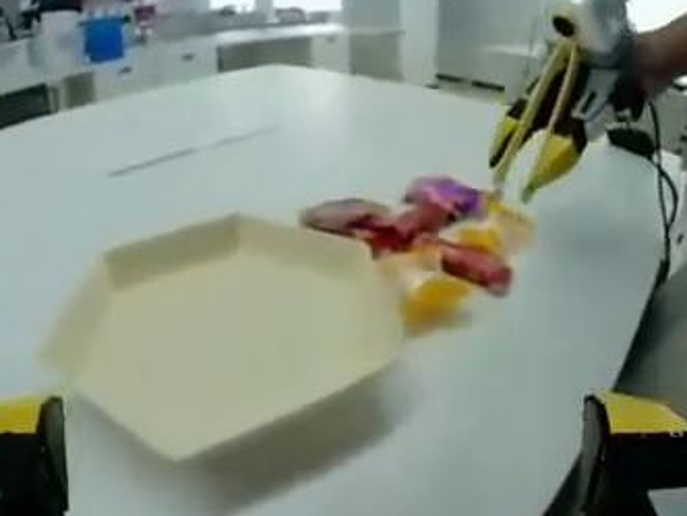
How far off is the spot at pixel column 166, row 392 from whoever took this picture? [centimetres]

22.3

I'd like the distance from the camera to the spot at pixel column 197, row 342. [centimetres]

25.9

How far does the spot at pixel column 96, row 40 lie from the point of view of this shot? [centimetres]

201.8

